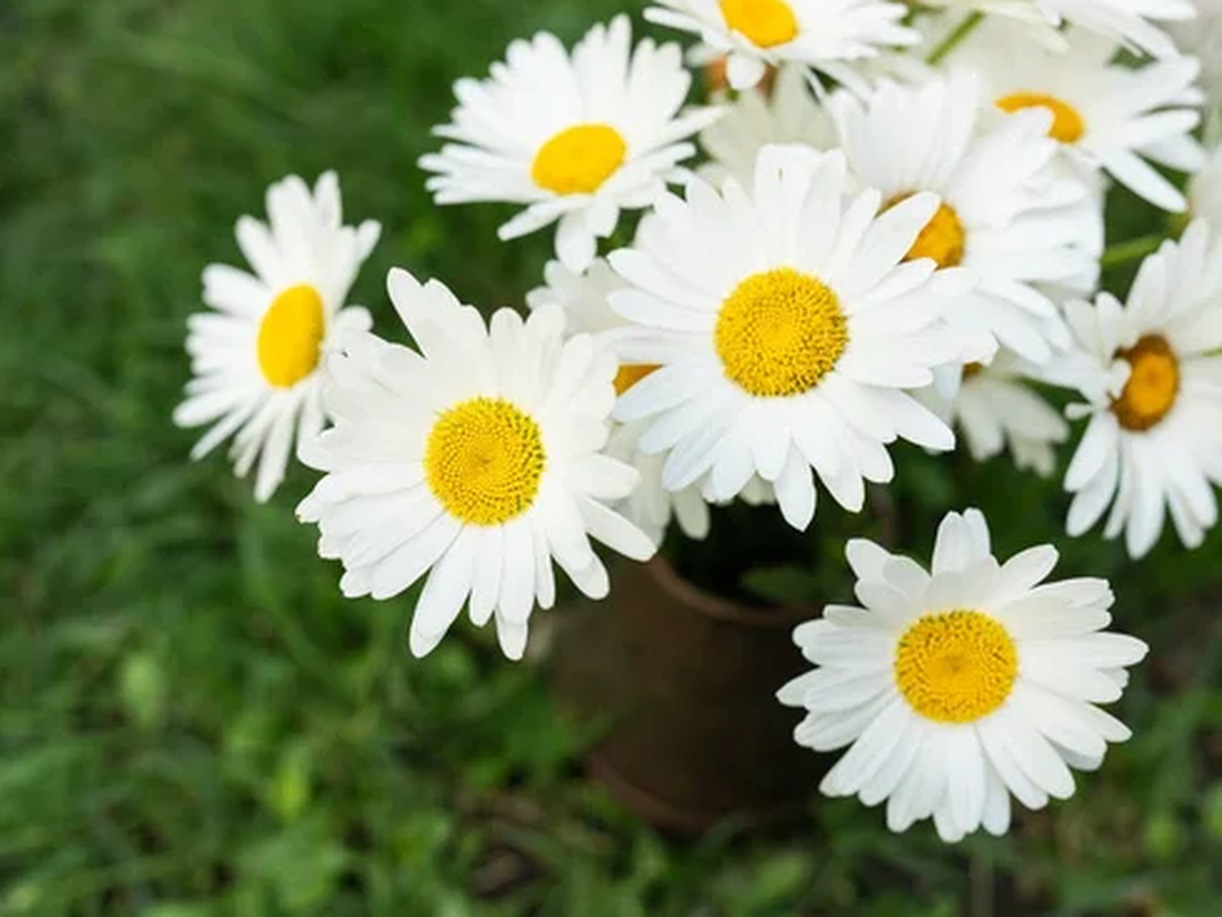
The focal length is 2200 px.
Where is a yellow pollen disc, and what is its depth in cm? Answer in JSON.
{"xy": [486, 460], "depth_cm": 43.7}
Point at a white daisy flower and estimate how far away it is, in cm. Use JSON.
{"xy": [468, 465], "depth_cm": 43.8}
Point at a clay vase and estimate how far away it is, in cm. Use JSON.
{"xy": [688, 700], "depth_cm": 60.3}
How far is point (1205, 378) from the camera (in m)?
0.47
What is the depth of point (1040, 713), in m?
0.44
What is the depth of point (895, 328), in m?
0.42
